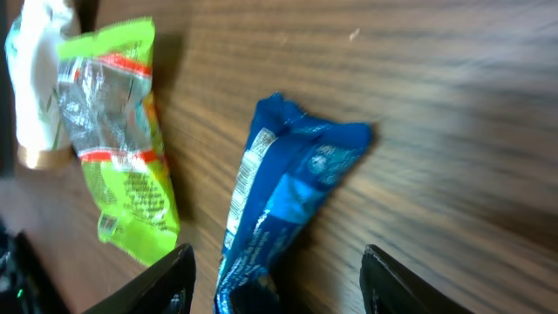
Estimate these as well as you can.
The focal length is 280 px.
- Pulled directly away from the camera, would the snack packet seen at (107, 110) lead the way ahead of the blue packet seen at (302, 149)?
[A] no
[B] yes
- B
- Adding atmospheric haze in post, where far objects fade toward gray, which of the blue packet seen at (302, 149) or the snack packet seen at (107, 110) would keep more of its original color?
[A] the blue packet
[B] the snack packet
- A
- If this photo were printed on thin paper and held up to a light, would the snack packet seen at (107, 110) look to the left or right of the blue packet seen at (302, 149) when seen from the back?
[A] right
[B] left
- A
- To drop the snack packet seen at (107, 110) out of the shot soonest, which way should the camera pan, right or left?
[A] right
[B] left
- A
